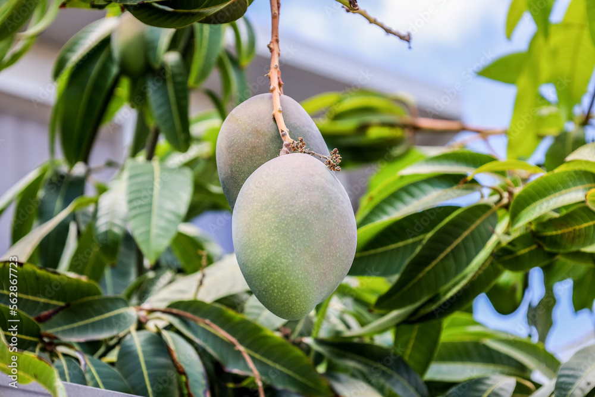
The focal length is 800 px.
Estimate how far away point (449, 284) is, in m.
0.79
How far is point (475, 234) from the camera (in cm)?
79.2
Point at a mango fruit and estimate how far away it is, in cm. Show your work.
Position in the image: (294, 234)
Edge pixels: (292, 154), (294, 318)
Size in pixels = sqrt((294 - 292)^2 + (318 - 154)^2) = 164 px
Real size ≈ 10.0 cm
Distance from the camera = focal length * real size / size in pixels = 800 * 10.0 / 164 = 48.8 cm
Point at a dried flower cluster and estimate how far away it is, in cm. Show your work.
Position in the image: (328, 159)
Edge pixels: (291, 143), (340, 163)
Size in pixels = sqrt((340 - 291)^2 + (163 - 143)^2) = 53 px
Real size ≈ 3.6 cm
Distance from the camera = focal length * real size / size in pixels = 800 * 3.6 / 53 = 54.3 cm
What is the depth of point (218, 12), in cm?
55.8
